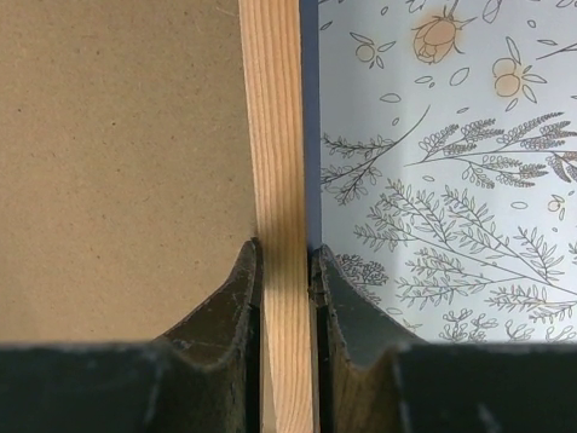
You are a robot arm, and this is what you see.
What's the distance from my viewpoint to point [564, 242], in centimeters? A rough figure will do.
24 centimeters from the camera.

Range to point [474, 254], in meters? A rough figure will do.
That's 0.25 meters.

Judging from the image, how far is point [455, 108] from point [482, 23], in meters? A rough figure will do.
roughly 0.04 meters

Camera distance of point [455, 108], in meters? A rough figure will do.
Point [455, 108] sits about 0.21 meters away.

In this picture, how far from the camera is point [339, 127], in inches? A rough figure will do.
Approximately 9 inches.

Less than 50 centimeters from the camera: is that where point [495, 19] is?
Yes.

